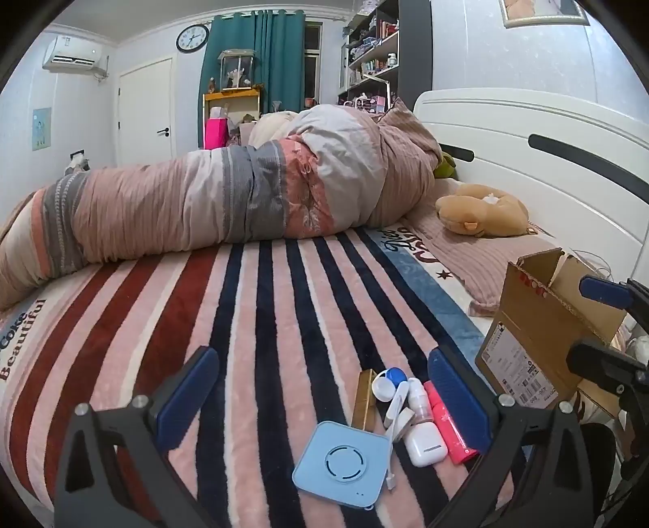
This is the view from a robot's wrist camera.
- What's the range from the camera to pixel <483, 129>?
(A) 52 cm (B) 76 cm
- B
- How far into the scene is pixel <469, 165>, counting from the camera?
(A) 38 cm (B) 88 cm (C) 58 cm
- B
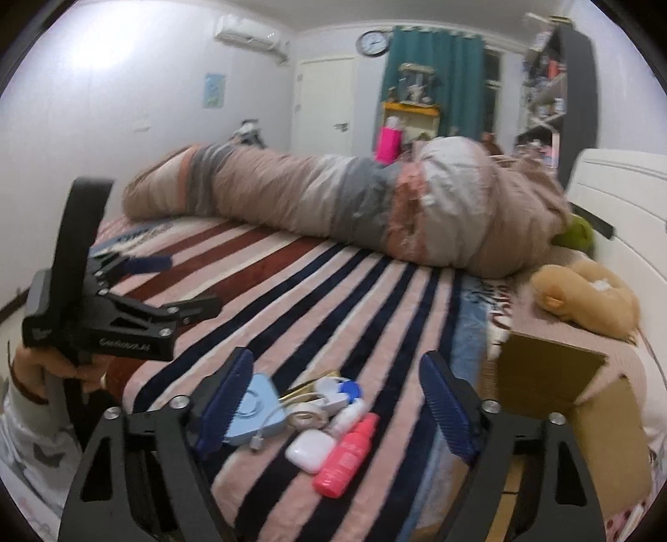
- What's the range from the camera to pixel <276, 286>?
(A) 53 cm (B) 107 cm
- A
- How far into the scene is pixel <518, 230>, counting from the camera?
(A) 49 cm (B) 95 cm (C) 185 cm (D) 25 cm
- A
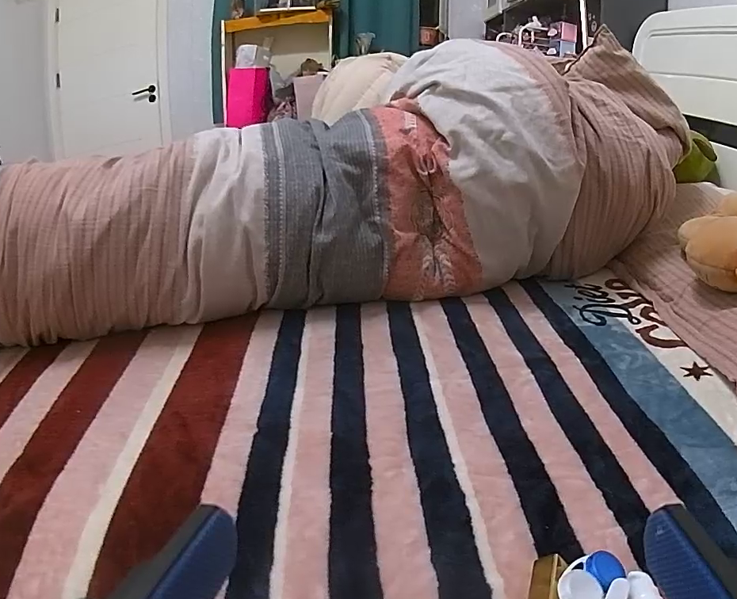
- What's the range from the camera to pixel <733, 415>?
(A) 37 cm (B) 73 cm
- A
- How far into the scene is pixel <225, 333>, counting from the camera?
(A) 60 cm (B) 43 cm
- A
